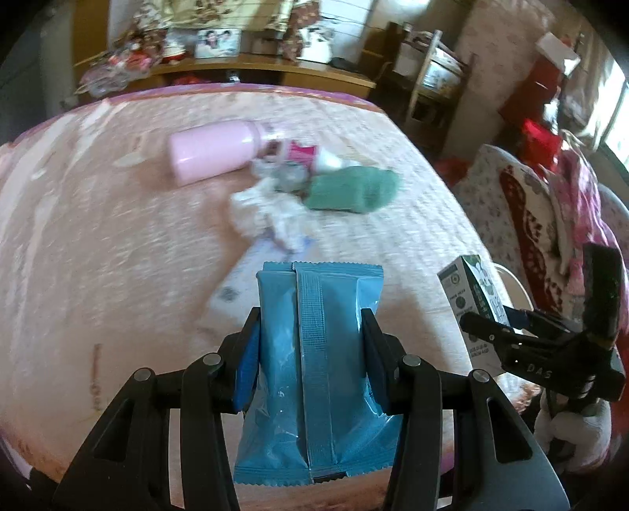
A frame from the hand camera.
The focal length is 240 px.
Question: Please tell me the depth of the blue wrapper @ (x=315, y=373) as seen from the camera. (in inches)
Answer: The blue wrapper @ (x=315, y=373) sits about 3.5 in away.

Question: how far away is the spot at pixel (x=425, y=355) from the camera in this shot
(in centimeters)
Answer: Somewhere near 21.0 cm.

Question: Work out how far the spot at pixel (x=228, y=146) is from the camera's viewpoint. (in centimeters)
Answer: 25.7 cm.

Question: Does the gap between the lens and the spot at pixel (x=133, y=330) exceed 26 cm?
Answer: nope

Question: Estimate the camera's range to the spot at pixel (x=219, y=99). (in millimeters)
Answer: Maybe 461 mm.

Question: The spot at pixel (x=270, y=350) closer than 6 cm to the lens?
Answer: nope

